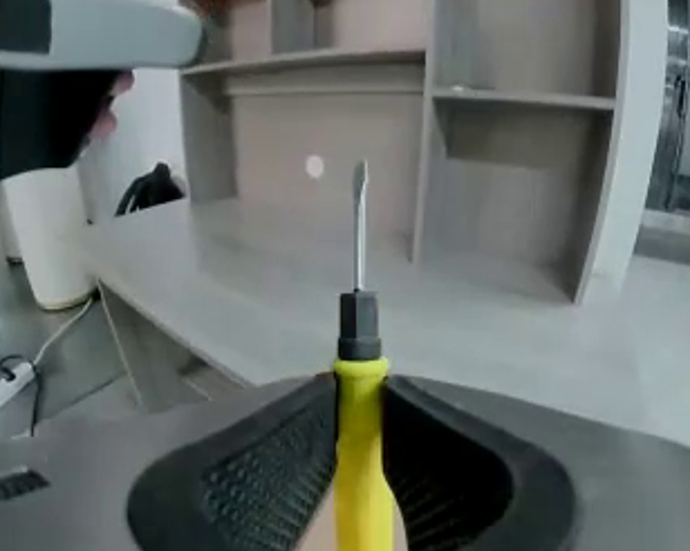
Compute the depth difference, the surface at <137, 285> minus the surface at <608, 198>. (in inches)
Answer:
6.0
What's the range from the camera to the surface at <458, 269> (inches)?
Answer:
22.9
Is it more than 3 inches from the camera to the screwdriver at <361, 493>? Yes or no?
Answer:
yes
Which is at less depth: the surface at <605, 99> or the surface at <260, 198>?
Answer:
surface at <605, 99>
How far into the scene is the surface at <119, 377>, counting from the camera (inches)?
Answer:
38.1
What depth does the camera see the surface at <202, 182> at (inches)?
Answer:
36.6
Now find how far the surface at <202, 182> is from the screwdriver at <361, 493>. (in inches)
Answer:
38.5
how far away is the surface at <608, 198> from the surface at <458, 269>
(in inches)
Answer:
10.7
